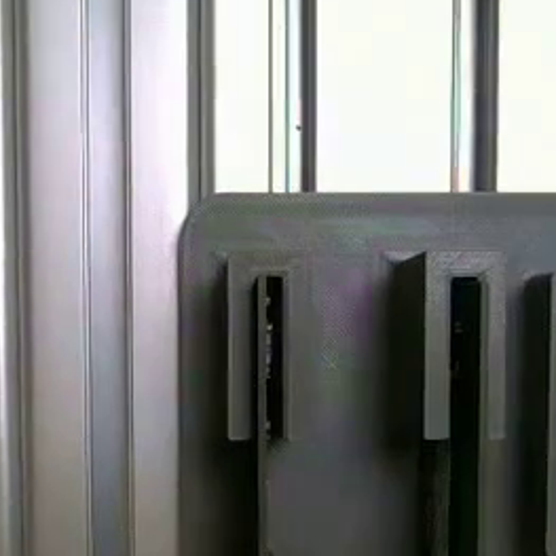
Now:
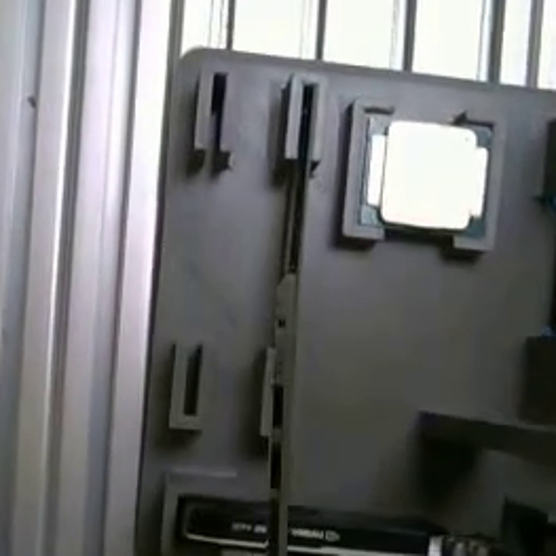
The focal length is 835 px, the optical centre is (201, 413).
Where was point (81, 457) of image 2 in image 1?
out of view
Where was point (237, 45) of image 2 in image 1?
[321, 166]
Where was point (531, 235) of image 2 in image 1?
out of view
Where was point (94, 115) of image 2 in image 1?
[48, 330]
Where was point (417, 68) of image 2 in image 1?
out of view
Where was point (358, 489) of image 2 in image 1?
out of view
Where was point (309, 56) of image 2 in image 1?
[452, 172]
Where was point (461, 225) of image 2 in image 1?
out of view
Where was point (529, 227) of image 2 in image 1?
out of view
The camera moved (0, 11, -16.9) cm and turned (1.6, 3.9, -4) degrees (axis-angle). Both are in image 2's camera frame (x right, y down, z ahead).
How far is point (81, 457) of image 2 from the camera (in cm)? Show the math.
Same point in image 1: out of view, so can't triangulate
Depth ~ 35.5 cm
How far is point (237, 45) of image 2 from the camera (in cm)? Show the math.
Same point in image 1: (321, 166)
Lens distortion: small
Corrected for the turn = (321, 166) rotated by (-1.6, -3.9, 4) degrees = (279, 200)
Shift in y = 200 - 45 = 155 px
Pixels from centre = 200 - 413 = -213 px
Depth = (focal length * move down - pixels from centre * move ahead) / shift = (835 * 11 - (-213) * (-16.9)) / 155 = (9185 - 3599.7) / 155 = 5585.3 / 155 = 36.0 cm
